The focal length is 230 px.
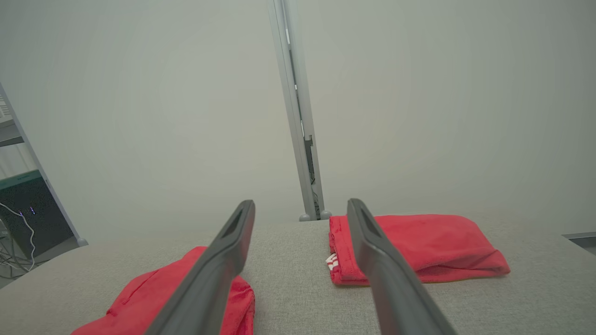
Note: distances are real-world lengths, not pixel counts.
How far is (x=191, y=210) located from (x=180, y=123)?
306 millimetres

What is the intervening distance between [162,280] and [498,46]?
85.1 centimetres

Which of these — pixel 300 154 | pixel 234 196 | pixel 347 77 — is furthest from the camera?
pixel 234 196

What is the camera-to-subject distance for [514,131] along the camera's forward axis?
61.9 centimetres

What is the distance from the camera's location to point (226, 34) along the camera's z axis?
0.624 m

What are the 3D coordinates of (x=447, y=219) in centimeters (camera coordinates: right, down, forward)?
(22.3, 5.1, 33.8)

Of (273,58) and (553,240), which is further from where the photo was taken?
(273,58)

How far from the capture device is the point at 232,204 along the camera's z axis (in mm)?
798

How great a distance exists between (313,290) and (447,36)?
2.236 ft

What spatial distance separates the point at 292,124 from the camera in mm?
689

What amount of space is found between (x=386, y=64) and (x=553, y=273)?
0.557 metres

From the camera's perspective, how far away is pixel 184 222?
85.1 cm

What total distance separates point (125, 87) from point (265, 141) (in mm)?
472

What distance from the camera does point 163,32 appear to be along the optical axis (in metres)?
0.638

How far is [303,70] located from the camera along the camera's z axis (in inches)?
25.09

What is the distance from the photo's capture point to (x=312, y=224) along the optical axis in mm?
466

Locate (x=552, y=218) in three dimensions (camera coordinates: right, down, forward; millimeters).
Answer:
(804, 106, 686)

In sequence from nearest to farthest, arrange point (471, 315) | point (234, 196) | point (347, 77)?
point (471, 315) < point (347, 77) < point (234, 196)

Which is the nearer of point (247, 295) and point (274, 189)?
point (247, 295)

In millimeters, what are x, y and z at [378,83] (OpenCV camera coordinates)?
(220, -279, 625)

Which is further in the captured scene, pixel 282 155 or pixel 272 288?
pixel 282 155

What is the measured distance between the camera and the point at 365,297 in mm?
261

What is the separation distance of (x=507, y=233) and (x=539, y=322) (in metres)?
0.176
